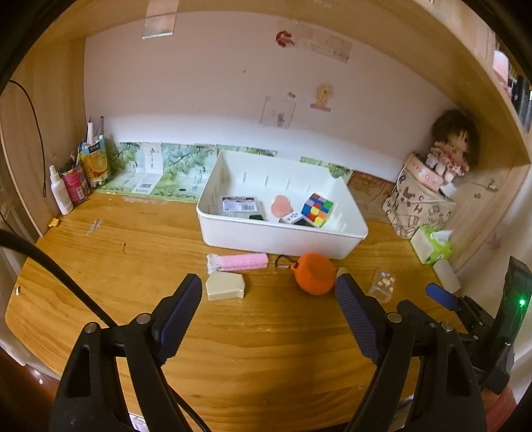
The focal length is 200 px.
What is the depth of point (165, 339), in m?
0.064
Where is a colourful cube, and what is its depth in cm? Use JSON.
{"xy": [316, 206], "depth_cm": 42.3}
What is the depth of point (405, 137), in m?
0.430
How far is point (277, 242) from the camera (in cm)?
35.0
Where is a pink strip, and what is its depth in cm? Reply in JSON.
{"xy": [239, 261], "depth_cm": 32.8}
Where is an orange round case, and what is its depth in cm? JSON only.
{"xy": [316, 272], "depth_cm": 31.1}
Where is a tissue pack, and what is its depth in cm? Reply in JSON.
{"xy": [433, 246], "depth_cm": 40.3}
